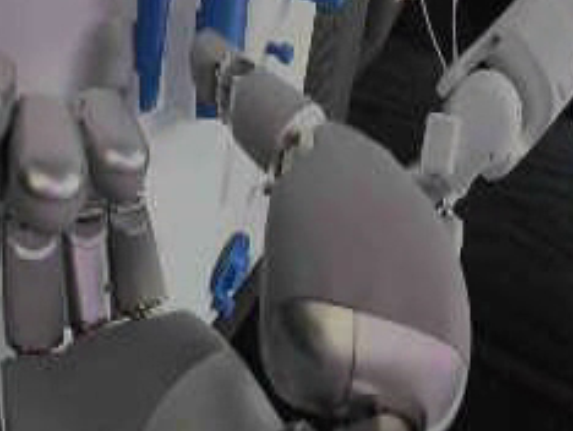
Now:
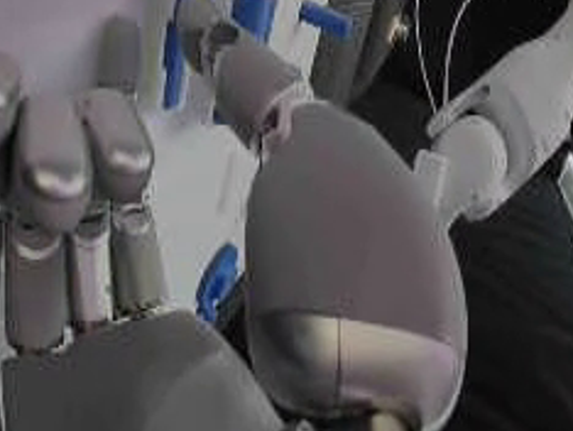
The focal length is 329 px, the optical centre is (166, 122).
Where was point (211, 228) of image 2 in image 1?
[215, 223]
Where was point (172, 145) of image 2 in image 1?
[166, 143]
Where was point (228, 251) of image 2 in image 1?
[239, 240]
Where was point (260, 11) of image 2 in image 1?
out of view
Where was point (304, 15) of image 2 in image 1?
out of view
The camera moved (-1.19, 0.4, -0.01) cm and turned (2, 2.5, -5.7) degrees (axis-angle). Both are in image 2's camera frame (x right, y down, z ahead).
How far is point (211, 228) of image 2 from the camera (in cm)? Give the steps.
Same point in image 1: (215, 223)
Lens distortion: too large to triangulate
Depth by eye ≈ 27.1 cm
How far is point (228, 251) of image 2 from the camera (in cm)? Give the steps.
Same point in image 1: (239, 240)
Lens distortion: too large to triangulate
Depth by eye ≈ 31.1 cm
